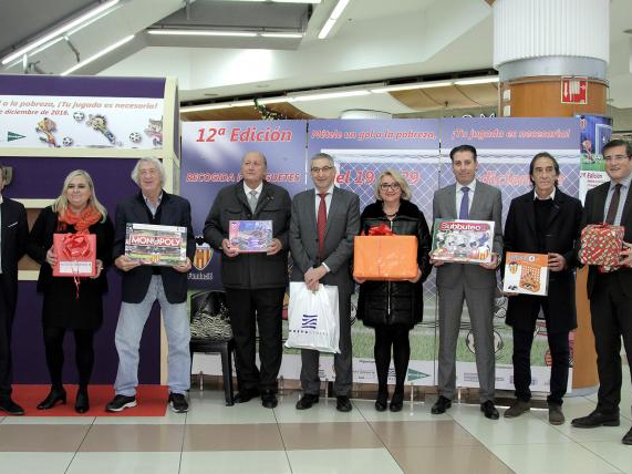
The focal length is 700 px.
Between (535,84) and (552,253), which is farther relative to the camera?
(535,84)

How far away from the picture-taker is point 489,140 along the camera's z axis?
5.28m

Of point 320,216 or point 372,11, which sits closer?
point 320,216

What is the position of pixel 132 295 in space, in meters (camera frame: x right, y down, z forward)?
(-1.23, 0.39, 4.64)

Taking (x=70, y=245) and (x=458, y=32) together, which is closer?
(x=70, y=245)

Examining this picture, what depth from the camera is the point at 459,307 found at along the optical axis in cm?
477

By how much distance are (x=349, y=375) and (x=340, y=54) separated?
7.63m

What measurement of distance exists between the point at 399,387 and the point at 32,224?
298 cm

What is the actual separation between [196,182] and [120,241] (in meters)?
1.05

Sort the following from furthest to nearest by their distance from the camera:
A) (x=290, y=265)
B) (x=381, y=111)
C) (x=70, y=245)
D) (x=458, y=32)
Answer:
1. (x=381, y=111)
2. (x=458, y=32)
3. (x=290, y=265)
4. (x=70, y=245)

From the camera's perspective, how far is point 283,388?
17.9ft

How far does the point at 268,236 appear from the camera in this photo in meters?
4.71

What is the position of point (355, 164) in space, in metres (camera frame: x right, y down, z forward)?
(0.30, -0.56, 5.35)

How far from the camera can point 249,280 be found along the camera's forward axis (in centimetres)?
481

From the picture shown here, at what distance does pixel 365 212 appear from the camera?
191 inches

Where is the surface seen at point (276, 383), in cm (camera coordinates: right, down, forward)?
(-29, 106, 503)

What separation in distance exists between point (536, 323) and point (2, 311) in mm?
3675

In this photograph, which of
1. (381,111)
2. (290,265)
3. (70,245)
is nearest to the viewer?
(70,245)

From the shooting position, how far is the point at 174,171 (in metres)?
5.35

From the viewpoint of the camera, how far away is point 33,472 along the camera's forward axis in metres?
3.52

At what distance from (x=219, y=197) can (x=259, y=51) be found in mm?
7956

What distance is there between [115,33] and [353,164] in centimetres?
543

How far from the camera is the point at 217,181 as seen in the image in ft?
18.0
